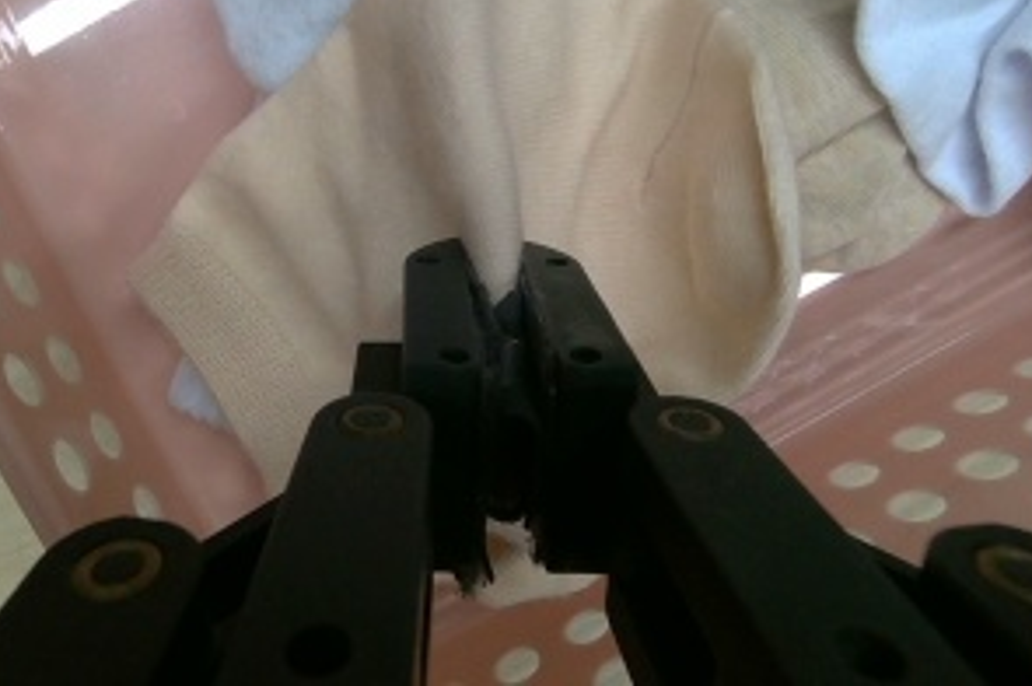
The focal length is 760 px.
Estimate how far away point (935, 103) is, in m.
0.148
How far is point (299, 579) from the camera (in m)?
0.054
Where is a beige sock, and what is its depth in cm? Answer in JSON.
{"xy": [519, 106], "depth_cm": 11.3}
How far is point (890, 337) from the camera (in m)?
0.169
